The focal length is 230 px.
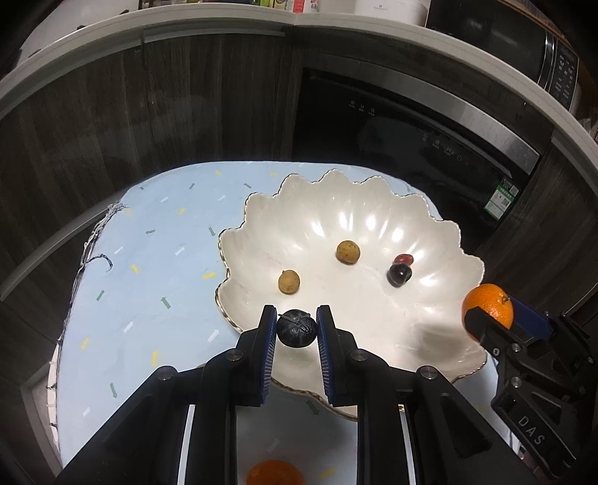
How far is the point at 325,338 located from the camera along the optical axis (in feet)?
0.289

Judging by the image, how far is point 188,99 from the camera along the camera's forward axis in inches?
14.96

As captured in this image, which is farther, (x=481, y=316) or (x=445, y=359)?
(x=445, y=359)

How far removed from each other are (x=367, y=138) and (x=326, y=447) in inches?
22.64

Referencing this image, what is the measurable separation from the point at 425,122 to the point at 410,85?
0.280 feet

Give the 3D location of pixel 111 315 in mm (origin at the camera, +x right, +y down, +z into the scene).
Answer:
(-205, 69, 189)

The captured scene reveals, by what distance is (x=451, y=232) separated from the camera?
247 mm

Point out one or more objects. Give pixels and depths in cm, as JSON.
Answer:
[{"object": "dark wrinkled fruit", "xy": [296, 328], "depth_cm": 11.0}, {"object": "dark grape", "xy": [399, 274], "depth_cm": 24.3}, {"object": "cloth", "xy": [149, 261], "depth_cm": 24.3}, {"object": "white scalloped bowl", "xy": [336, 209], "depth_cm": 29.6}]

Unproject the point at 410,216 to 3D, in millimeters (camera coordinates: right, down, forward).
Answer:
(155, -50, 281)

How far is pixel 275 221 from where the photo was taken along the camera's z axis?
261mm

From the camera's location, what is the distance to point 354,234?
0.298 metres

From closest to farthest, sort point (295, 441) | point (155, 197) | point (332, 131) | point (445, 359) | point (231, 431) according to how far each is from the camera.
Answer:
point (231, 431) → point (295, 441) → point (445, 359) → point (155, 197) → point (332, 131)

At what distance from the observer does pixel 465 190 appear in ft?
1.206

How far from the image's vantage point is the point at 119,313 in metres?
0.193

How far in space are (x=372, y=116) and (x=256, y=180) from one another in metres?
0.314

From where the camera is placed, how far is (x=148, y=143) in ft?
1.254

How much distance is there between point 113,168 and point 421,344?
60.9cm

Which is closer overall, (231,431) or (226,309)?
(231,431)
